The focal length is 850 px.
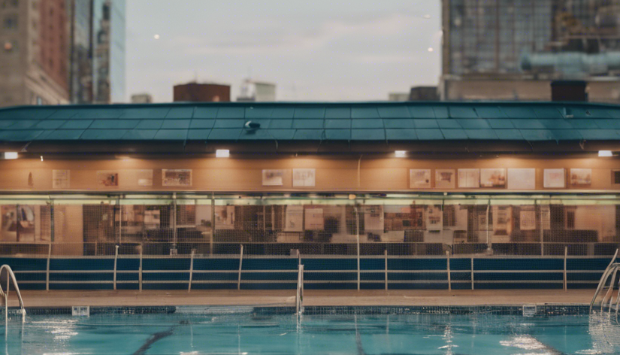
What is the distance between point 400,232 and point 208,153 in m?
7.05

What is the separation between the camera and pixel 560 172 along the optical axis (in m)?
28.8

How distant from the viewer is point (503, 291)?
23.3 meters

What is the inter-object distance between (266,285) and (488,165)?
30.1 feet

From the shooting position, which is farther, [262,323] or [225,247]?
[225,247]

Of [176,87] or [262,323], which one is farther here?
[176,87]

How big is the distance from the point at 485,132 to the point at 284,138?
259 inches

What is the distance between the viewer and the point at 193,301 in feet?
65.1

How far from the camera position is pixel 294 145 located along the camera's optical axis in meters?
27.5

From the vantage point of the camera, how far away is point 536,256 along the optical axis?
79.6 feet

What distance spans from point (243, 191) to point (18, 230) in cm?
658

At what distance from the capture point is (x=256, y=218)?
2431 cm

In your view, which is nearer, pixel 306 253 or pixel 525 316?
pixel 525 316

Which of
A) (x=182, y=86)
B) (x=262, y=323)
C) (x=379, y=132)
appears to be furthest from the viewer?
(x=182, y=86)

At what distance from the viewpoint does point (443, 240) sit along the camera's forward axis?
80.6 feet

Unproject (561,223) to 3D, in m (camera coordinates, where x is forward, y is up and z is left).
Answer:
(24.57, -1.30, -7.18)

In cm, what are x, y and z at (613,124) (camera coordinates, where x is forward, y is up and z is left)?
(2883, 176, -1012)

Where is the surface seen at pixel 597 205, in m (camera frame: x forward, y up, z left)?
(24.67, -0.81, -8.23)

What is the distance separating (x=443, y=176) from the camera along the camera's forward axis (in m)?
28.5

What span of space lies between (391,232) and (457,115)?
274 inches

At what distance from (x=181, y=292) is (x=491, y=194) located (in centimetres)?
917

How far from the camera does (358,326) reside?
56.7 ft

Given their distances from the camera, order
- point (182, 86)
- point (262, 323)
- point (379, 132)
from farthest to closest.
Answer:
1. point (182, 86)
2. point (379, 132)
3. point (262, 323)
